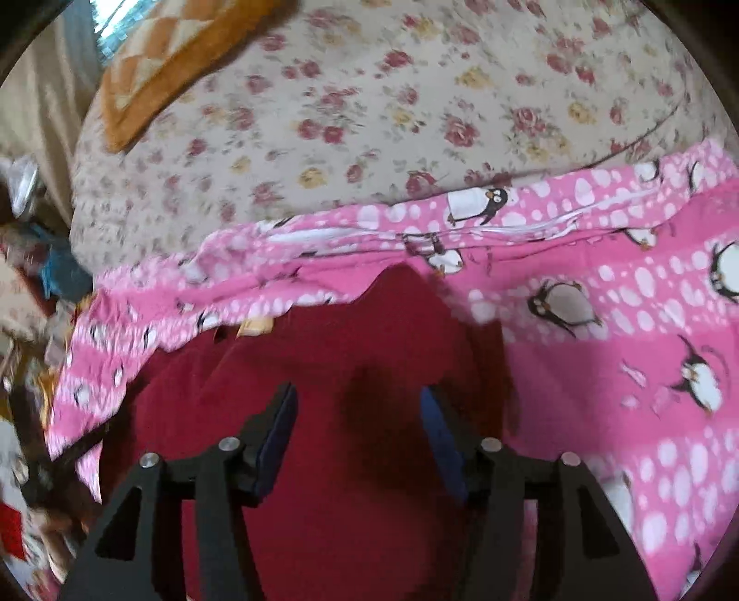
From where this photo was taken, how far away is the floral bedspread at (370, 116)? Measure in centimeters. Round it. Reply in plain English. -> The floral bedspread at (370, 116) is at a depth of 21 centimeters.
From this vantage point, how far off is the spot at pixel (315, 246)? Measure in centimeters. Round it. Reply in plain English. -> The spot at pixel (315, 246) sits 24 centimeters from the camera.
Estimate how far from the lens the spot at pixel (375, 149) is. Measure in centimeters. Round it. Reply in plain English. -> Looking through the camera, the spot at pixel (375, 149) is about 21 centimeters away.
